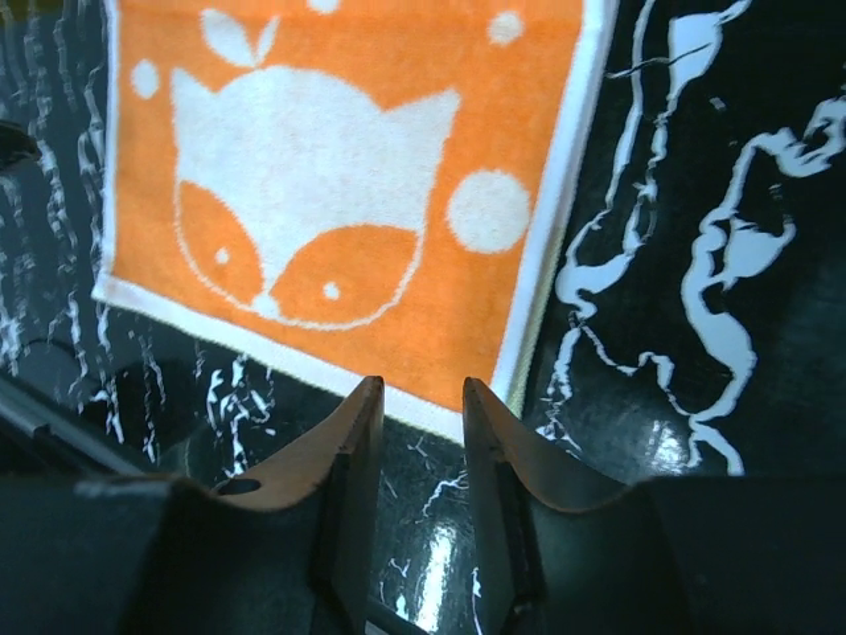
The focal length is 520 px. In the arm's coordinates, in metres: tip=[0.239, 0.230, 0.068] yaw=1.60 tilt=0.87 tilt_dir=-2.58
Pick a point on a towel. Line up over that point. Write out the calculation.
Towel: at (339, 175)
Going straight down, the gripper lands at: (493, 357)
Gap right in the image: about -0.065 m
Gap up in the image: about 0.069 m
Image right, in the arm's axes = (cos(yaw), sin(yaw)) = (cos(1.60), sin(1.60)) = (-0.029, 1.000)
Image up, in the arm's axes = (-sin(yaw), cos(yaw)) = (-1.000, -0.029)
Move = gap right * image right + gap up * image up = -0.065 * (-0.029, 1.000) + 0.069 * (-1.000, -0.029) = (-0.067, -0.067) m
Goal = tip + move = (0.239, 0.230) + (-0.067, -0.067) = (0.172, 0.163) m
Distance to move = sqrt((-0.067)^2 + (-0.067)^2) = 0.095 m
Already lined up (within 0.02 m)? 0.095 >= 0.02, so no
